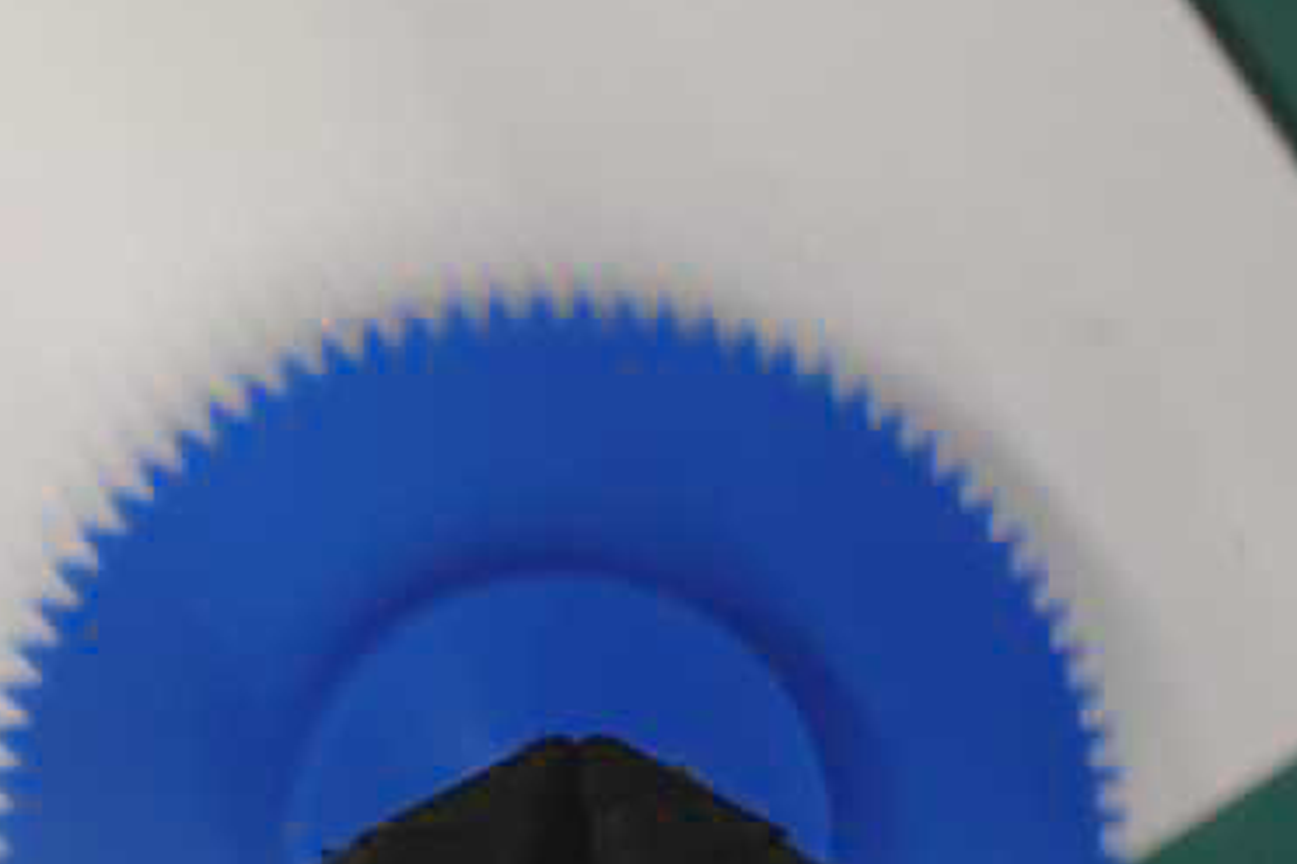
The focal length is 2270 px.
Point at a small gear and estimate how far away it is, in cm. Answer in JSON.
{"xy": [529, 571], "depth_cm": 25.9}
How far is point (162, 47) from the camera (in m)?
0.281
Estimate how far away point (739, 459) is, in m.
0.257
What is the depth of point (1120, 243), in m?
0.276
